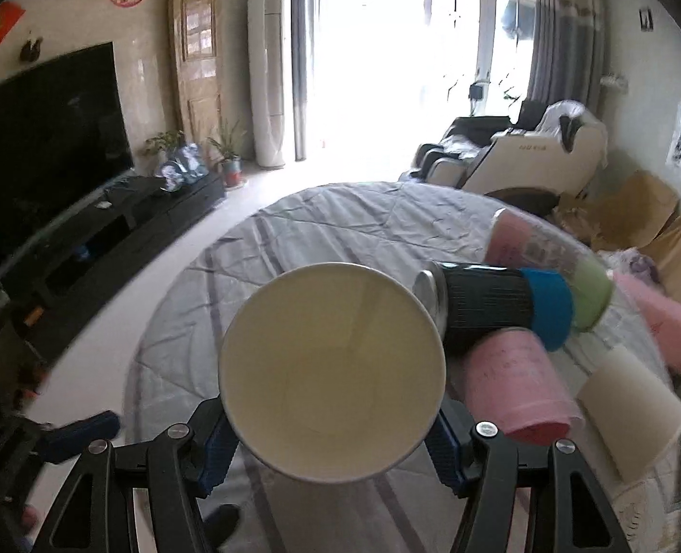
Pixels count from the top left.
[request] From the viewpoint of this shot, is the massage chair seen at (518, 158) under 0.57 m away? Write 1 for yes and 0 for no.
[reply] 0
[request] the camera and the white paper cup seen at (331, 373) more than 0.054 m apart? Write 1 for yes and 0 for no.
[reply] 1
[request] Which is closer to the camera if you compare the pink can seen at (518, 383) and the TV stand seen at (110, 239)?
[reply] The pink can
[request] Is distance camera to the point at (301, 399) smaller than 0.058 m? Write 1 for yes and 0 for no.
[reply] 0
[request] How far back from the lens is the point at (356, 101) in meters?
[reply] 2.613 m
